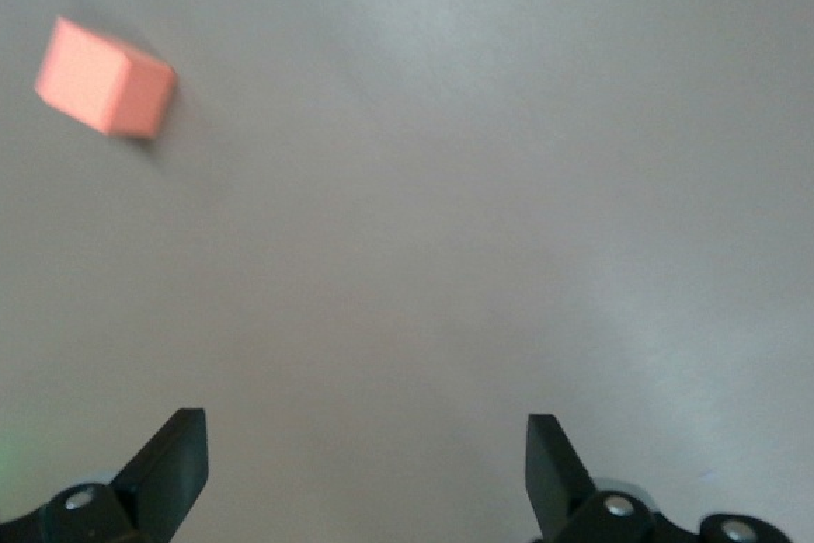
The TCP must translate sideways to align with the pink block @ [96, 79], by 217 mm to the left.
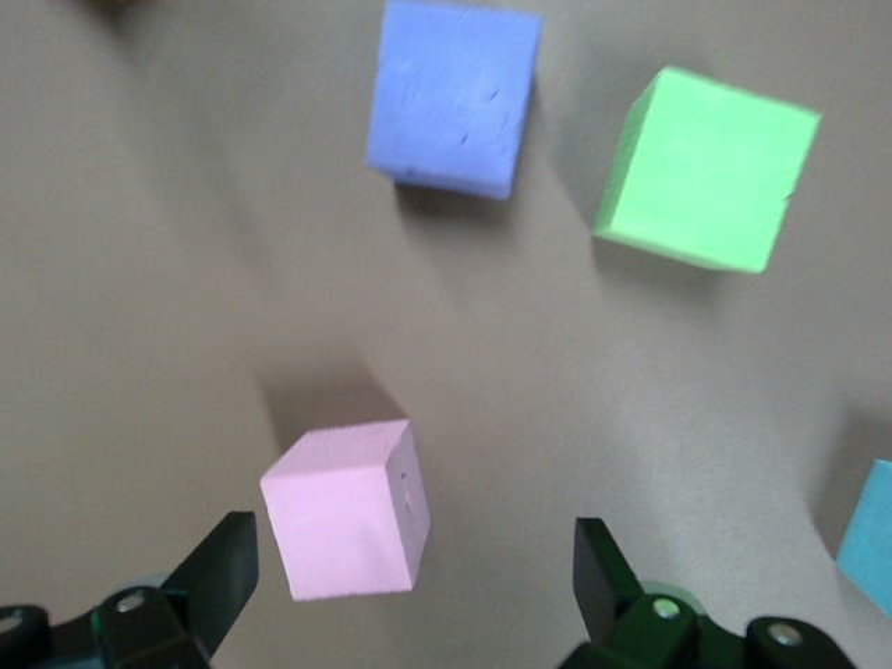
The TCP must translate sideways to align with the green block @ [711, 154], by 107 mm to the right.
